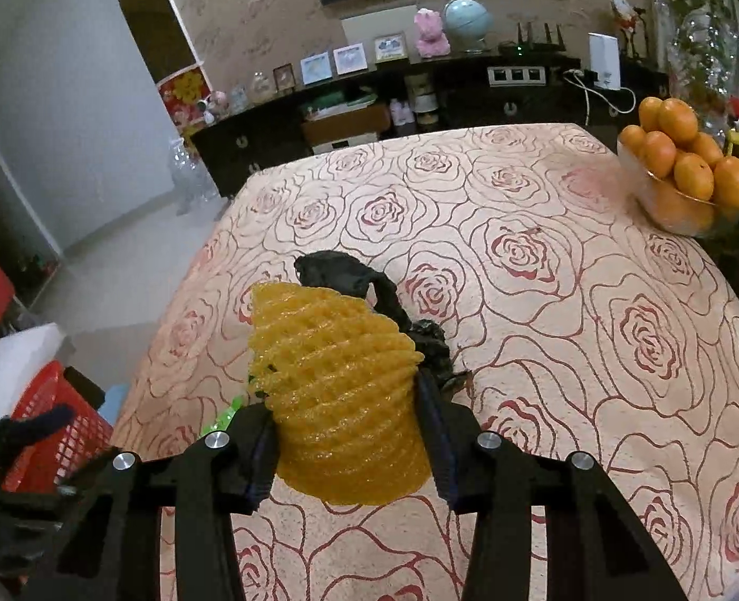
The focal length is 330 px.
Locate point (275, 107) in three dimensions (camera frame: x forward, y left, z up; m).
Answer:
(1.133, 0.377, 0.796)

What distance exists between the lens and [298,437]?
0.092 meters

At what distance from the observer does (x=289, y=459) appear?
94mm

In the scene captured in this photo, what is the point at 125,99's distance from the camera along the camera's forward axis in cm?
134.4

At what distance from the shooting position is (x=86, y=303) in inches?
55.36

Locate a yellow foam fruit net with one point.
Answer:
[336, 376]

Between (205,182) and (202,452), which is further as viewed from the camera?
(205,182)

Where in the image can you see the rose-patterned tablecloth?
(566, 322)

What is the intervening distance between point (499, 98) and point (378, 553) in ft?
4.311

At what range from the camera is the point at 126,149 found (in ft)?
5.328

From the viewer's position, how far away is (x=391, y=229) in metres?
0.347

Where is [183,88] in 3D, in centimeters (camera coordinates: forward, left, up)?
(134.5, 104.8, 121.8)

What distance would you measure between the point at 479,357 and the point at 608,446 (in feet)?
0.376

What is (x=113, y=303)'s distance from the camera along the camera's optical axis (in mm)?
1268

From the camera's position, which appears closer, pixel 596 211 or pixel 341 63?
pixel 596 211

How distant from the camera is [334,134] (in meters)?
1.255

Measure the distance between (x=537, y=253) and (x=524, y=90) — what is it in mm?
1084

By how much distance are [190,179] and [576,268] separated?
193.4cm

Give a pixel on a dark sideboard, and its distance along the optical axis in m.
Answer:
[471,104], 1.016 m

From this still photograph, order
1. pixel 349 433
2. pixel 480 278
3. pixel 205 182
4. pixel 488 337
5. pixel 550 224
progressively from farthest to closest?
pixel 205 182 → pixel 550 224 → pixel 480 278 → pixel 488 337 → pixel 349 433
